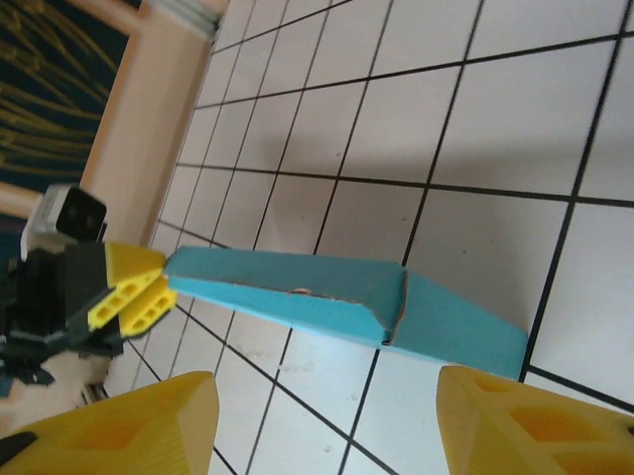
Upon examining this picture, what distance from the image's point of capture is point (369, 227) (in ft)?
1.10

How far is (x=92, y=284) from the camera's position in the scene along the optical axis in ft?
0.85

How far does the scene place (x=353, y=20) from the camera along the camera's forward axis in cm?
42.1

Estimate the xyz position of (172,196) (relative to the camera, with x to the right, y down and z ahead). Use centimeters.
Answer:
(-23.8, -6.8, 65.7)

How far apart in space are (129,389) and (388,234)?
1.646 ft

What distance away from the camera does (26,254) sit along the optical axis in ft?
0.96

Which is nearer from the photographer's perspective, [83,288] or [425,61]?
[83,288]

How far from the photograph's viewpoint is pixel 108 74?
681mm

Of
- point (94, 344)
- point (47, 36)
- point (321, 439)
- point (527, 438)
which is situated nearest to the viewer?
point (527, 438)

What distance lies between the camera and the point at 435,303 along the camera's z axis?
0.16 m

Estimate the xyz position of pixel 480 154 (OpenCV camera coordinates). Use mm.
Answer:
(114, -58, 279)

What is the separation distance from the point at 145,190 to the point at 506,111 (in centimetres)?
65.6

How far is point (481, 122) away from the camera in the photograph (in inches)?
11.19

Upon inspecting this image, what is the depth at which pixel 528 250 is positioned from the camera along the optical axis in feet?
0.79

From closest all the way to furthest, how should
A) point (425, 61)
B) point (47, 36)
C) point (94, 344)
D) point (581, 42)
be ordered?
point (581, 42)
point (94, 344)
point (425, 61)
point (47, 36)

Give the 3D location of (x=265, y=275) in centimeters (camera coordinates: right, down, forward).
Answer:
(-2.4, 1.8, 18.9)

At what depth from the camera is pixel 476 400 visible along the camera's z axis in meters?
0.07

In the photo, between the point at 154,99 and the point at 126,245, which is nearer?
the point at 126,245

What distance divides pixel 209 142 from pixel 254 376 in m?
0.37

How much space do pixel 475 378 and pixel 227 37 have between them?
0.70m

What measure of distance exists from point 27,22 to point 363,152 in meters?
0.59

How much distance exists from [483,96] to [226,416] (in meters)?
0.38

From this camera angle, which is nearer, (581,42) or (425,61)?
(581,42)
